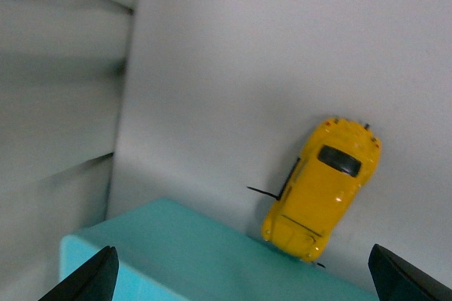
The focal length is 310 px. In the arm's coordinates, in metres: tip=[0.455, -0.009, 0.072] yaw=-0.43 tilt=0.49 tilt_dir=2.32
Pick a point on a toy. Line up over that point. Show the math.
Toy: pixel (320, 190)
Going straight down, the gripper lands at: (300, 167)
Error right in the picture ≈ 0.014 m
Error up in the picture ≈ -0.011 m
Picture right, in the arm's axes = (cos(yaw), sin(yaw)) = (cos(-0.43), sin(-0.43)) = (0.909, -0.417)
Picture up, in the arm's axes = (-sin(yaw), cos(yaw)) = (0.417, 0.909)
Move = error right · picture right + error up · picture up = 0.014 · (0.909, -0.417) + (-0.011) · (0.417, 0.909) = (0.008, -0.016) m
Goal = tip + move = (0.455, -0.009) + (0.008, -0.016) = (0.463, -0.025) m
Length of the move = √(0.008² + (-0.016)²) = 0.018 m
Lined up before moving (within 0.02 m)? 0.018 < 0.02, so yes
